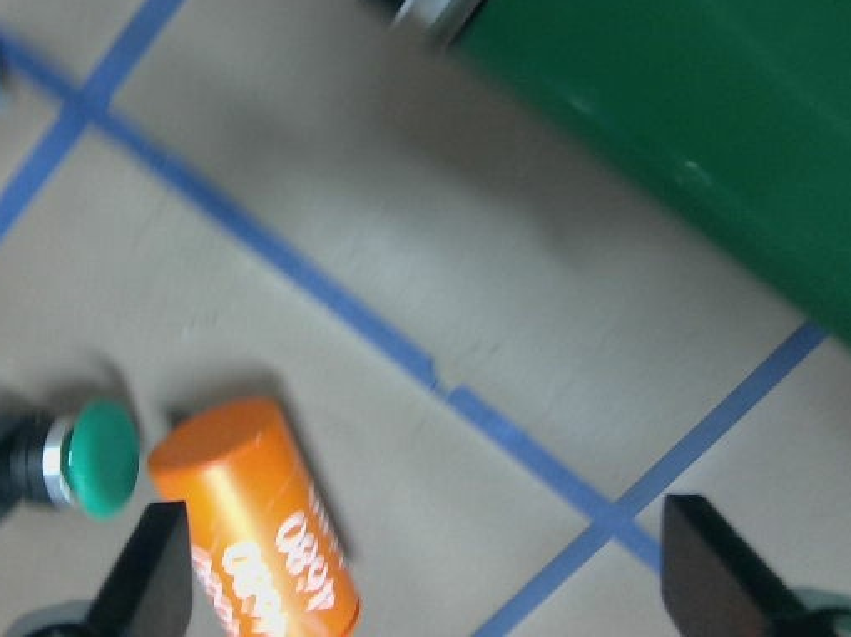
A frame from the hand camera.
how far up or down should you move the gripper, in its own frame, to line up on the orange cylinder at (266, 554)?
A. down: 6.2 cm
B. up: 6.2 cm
A.
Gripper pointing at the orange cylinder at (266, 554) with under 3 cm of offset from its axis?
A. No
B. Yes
A.
